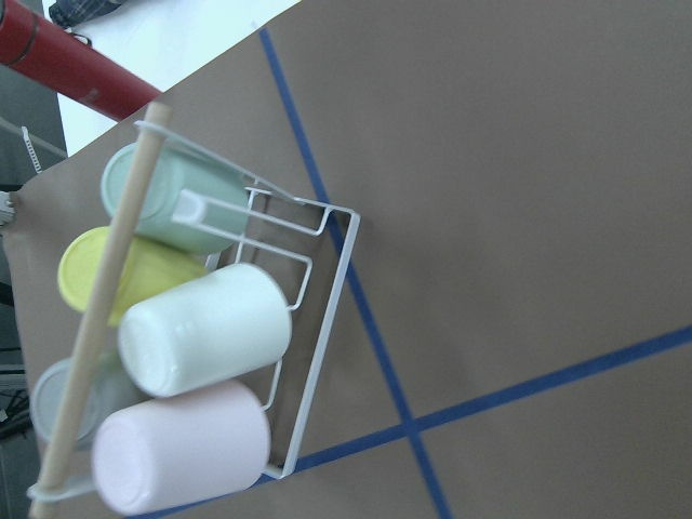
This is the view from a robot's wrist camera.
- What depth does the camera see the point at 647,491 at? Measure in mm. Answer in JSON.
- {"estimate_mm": 311}
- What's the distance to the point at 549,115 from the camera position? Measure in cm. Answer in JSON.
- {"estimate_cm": 36.9}
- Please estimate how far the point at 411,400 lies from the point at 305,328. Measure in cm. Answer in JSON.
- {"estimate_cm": 10.6}
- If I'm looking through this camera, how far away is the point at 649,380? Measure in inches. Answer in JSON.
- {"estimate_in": 12.6}
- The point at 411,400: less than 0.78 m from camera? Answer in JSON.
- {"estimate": true}
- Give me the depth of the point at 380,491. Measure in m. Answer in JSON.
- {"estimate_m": 0.377}
